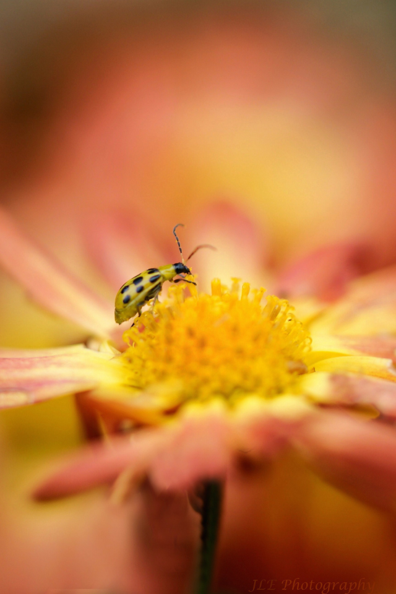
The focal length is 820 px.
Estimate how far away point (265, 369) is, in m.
0.09
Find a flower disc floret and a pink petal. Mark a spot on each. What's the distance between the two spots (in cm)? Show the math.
Flower disc floret: pixel (216, 346), depth ≈ 9.4 cm
Pink petal: pixel (150, 458), depth ≈ 7.6 cm
Offset in the image plane ≈ 1.2 cm
Depth offset = 9.4 - 7.6 = 1.8 cm
Straight-line distance = sqrt(offset in the image plane^2 + depth offset^2) = sqrt(1.2^2 + 1.8^2) = 2.2 cm
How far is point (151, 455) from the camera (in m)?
0.08
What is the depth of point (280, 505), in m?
0.13
